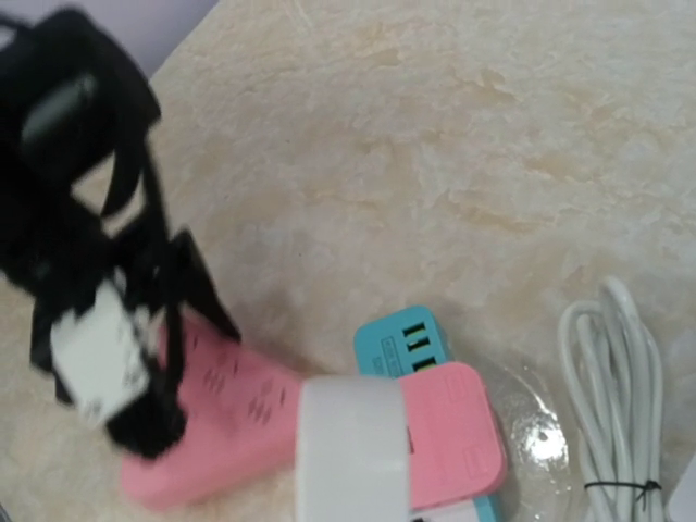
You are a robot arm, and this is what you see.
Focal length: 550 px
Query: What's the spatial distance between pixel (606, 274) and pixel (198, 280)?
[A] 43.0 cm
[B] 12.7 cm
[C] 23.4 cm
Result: [C] 23.4 cm
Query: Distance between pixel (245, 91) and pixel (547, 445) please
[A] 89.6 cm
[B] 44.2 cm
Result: [B] 44.2 cm
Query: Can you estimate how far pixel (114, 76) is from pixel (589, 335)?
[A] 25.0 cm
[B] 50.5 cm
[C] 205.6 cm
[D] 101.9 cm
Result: [A] 25.0 cm
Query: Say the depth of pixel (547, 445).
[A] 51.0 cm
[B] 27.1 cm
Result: [B] 27.1 cm
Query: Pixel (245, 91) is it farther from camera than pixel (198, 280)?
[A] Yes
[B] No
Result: [A] Yes
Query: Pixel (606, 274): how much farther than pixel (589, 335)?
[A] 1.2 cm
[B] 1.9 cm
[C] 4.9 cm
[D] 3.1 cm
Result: [C] 4.9 cm
